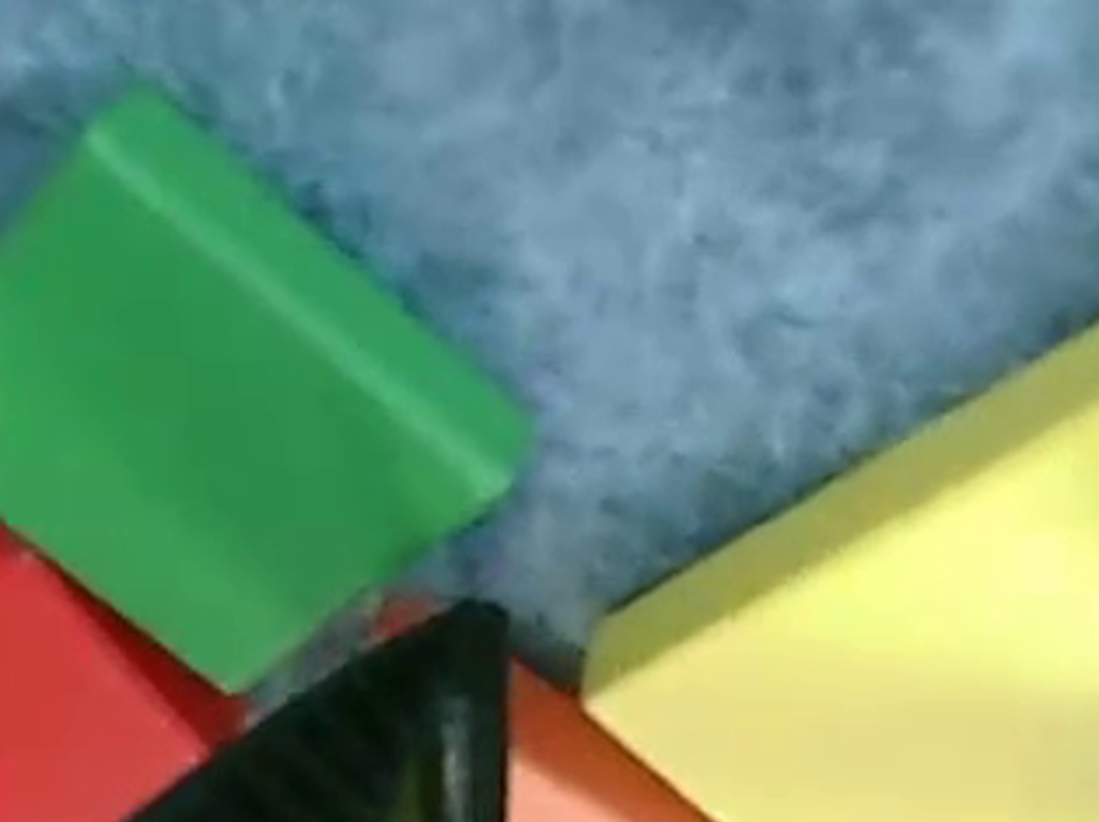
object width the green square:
35 mm
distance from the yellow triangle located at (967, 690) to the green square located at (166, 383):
60 mm
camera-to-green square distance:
107 mm
